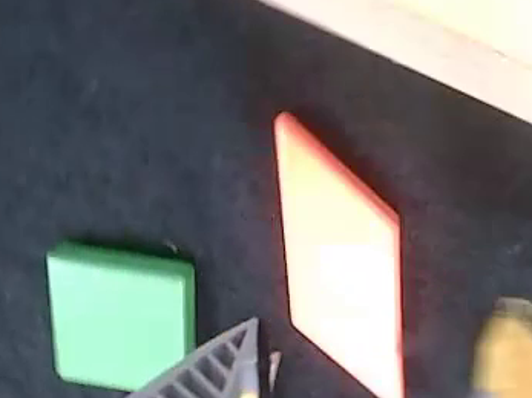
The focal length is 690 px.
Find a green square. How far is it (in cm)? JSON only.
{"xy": [123, 314], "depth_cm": 16.7}
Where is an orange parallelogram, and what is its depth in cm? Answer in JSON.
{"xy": [344, 262], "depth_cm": 14.7}
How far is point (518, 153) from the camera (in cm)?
14.1
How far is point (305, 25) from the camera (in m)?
0.140
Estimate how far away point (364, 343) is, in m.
0.153
